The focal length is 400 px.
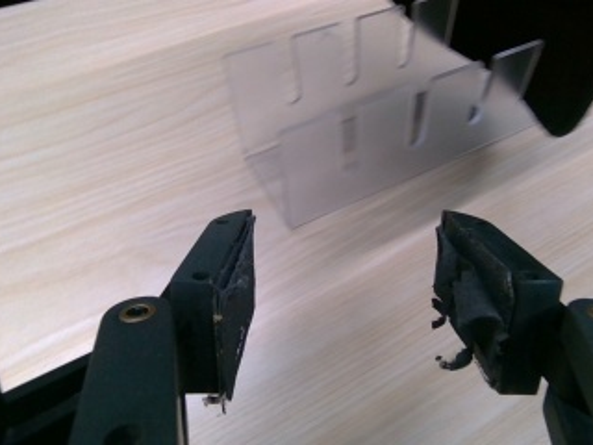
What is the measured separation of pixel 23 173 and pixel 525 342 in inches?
11.44

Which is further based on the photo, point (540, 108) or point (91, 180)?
point (91, 180)

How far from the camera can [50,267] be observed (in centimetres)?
21.5

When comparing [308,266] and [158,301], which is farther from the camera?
[308,266]

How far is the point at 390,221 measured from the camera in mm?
222

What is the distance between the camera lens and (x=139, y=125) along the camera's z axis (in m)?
0.283

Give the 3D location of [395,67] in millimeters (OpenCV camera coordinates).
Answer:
(62, -97, 250)

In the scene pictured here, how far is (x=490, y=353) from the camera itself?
0.078 meters

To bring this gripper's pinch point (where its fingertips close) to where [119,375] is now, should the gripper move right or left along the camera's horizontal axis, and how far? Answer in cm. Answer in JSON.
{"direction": "left", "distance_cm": 3.9}

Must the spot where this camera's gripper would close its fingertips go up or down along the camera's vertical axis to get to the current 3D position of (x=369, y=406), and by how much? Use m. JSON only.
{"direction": "down", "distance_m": 0.069}

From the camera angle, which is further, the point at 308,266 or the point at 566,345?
the point at 308,266

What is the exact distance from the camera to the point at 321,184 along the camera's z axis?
202 millimetres

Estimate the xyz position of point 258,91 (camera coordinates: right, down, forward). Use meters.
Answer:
(-0.021, -0.072, 0.224)

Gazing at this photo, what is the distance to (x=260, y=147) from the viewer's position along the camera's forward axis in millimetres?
257

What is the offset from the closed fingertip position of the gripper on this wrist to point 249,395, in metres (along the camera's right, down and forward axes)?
(-0.034, 0.066, 0.057)

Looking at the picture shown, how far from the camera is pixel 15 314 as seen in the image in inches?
7.88

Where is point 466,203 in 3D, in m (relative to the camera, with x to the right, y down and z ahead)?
(0.098, -0.011, 0.227)

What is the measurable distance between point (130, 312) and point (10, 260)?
0.634 feet

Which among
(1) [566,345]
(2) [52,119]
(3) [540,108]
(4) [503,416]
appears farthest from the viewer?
(2) [52,119]

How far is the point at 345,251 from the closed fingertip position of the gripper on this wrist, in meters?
0.100

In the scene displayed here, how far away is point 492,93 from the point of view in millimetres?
208

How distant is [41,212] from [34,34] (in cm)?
22.2

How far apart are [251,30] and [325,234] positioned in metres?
0.226

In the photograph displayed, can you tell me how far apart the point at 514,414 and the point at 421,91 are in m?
0.145

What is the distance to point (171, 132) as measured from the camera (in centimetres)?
27.7

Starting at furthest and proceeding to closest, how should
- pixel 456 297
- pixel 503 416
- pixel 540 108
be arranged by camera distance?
pixel 540 108 → pixel 503 416 → pixel 456 297

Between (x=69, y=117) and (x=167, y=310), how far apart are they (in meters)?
0.277
